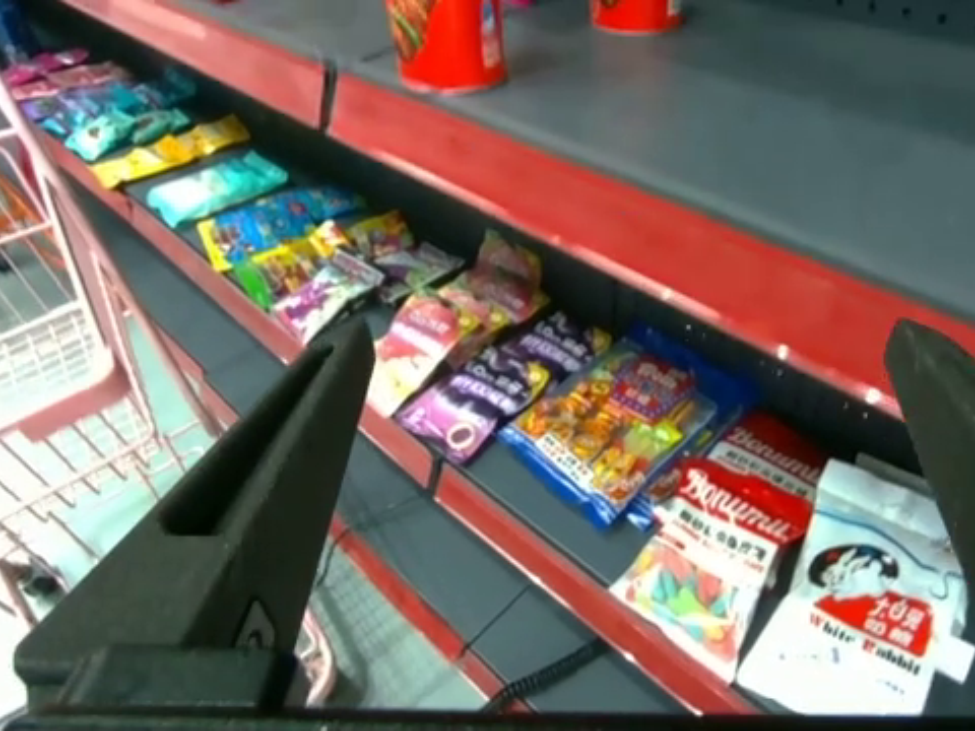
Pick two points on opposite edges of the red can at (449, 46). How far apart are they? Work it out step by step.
True size ≈ 5.8 cm
Opposite edges: (397, 46), (502, 46)
Apparent size = 502 − 397 = 105 px
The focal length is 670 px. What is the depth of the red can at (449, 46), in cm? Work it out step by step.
Depth = focal length × true size / apparent size = 670 × 5.8 / 105 = 37.0 cm
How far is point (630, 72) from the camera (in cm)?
41.3
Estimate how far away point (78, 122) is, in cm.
129.3
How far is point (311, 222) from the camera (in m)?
1.050
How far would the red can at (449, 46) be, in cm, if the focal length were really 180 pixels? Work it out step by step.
Depth = focal length × true size / apparent size = 180 × 5.8 / 105 = 9.9 cm
